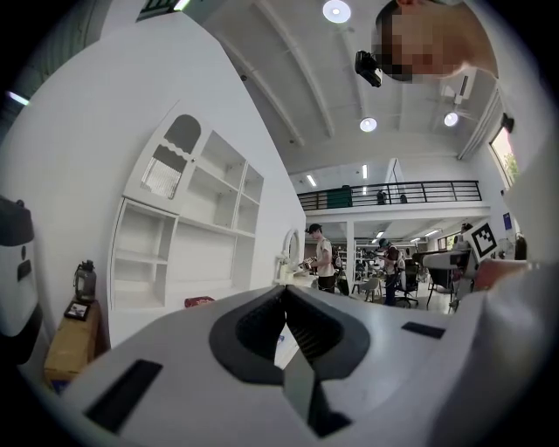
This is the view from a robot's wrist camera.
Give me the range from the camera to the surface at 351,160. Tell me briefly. It's 4.7m away.
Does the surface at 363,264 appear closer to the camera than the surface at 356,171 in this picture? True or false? True
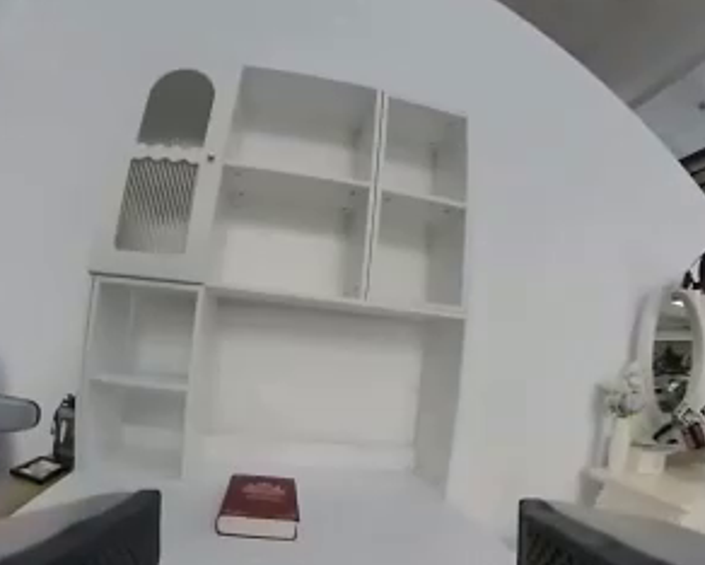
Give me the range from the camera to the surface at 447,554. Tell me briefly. It's 0.6m away.
